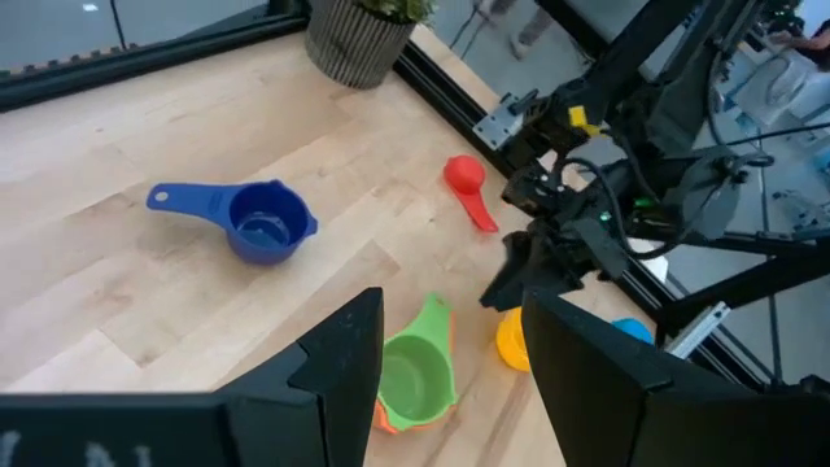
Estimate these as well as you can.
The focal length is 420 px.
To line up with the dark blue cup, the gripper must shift left.
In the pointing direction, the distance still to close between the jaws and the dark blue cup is 12 inches.
